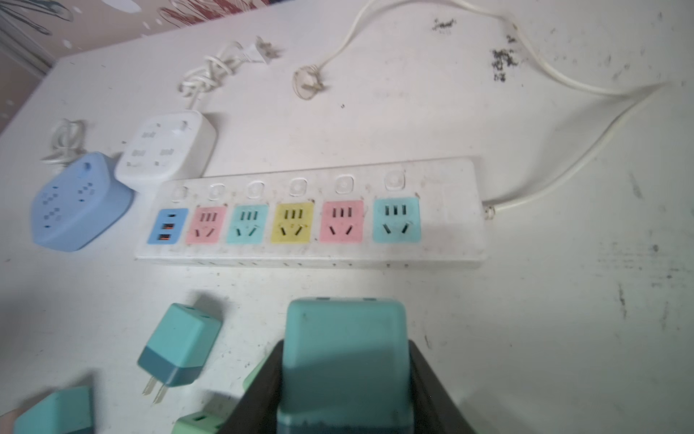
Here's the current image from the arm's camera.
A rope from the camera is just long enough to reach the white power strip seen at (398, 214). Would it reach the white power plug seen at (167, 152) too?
No.
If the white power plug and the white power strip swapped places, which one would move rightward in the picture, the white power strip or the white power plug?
The white power plug.
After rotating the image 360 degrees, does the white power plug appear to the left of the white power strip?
Yes.
